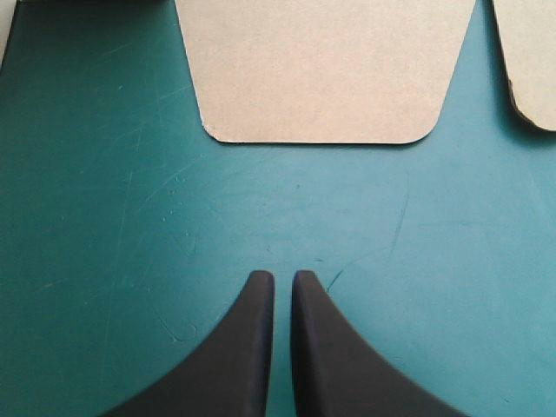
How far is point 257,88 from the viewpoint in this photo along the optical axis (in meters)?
0.22

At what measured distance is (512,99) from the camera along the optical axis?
0.20m

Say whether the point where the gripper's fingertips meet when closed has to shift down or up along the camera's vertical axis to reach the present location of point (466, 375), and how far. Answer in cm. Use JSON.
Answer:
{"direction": "down", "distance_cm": 4.4}

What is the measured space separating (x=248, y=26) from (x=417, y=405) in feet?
0.68

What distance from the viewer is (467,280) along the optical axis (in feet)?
0.61

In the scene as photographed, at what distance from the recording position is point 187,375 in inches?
2.75

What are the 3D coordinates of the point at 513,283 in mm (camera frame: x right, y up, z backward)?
(100, -40, -182)

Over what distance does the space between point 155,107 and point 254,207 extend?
78 millimetres

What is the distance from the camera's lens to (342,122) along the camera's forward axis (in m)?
0.21

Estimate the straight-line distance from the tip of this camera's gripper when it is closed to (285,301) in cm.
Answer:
7.6

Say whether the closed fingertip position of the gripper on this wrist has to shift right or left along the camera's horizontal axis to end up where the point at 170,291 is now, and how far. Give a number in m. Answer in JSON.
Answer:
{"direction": "left", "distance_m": 0.052}

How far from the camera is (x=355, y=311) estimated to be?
188 mm

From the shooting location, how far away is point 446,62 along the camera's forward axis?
214 mm

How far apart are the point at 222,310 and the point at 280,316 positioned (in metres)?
0.03

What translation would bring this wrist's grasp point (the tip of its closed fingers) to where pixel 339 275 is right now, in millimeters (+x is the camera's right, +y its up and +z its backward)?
(27, -7, -72)

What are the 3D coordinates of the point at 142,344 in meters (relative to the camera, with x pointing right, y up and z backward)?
(-0.062, -0.072, -0.200)

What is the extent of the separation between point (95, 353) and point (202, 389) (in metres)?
0.16

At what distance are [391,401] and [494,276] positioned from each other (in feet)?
0.47

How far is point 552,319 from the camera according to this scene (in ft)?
0.58

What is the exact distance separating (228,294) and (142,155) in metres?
0.09

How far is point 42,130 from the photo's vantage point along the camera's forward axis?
0.23 meters

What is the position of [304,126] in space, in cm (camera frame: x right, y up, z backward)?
(1.4, 3.1, -21.3)
